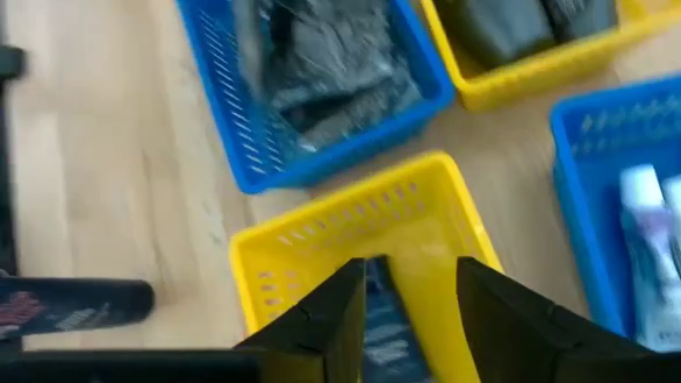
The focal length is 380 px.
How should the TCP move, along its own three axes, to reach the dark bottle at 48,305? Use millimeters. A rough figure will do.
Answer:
left: 170 / down: 52 / forward: 58
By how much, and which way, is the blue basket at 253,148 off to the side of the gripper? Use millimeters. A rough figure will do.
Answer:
left: 78
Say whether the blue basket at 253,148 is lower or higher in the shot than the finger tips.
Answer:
higher
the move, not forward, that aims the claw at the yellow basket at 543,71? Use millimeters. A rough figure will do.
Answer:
right: 69 / up: 54
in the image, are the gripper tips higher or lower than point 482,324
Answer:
higher
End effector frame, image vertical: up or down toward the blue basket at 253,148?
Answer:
up
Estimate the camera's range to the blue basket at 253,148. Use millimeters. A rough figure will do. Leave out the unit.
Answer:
210
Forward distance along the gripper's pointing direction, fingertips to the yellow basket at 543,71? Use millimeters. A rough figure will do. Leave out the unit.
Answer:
92
